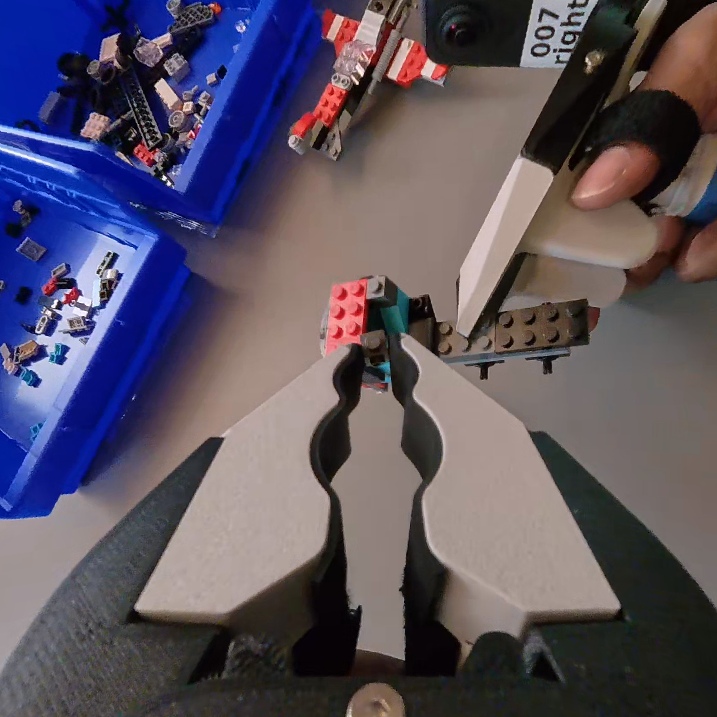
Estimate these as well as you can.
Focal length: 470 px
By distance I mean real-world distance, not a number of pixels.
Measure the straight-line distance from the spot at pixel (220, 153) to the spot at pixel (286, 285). 9.9 centimetres.
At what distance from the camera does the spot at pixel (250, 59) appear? 33.6 centimetres.
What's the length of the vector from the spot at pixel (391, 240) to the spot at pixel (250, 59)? 15.5 centimetres.
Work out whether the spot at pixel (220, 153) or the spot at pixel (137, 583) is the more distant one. The spot at pixel (220, 153).
